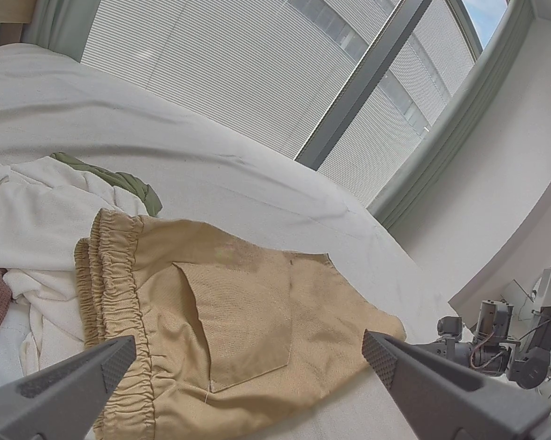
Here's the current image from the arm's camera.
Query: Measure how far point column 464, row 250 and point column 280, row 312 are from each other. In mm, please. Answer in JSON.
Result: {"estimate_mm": 1987}
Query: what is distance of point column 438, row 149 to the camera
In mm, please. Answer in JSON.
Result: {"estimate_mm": 1638}
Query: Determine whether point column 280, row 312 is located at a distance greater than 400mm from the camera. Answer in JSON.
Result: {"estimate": false}
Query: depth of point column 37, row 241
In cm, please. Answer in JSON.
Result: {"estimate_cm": 14}
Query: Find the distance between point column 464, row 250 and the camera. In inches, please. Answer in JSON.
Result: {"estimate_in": 64}
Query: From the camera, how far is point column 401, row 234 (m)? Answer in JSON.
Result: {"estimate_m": 1.99}
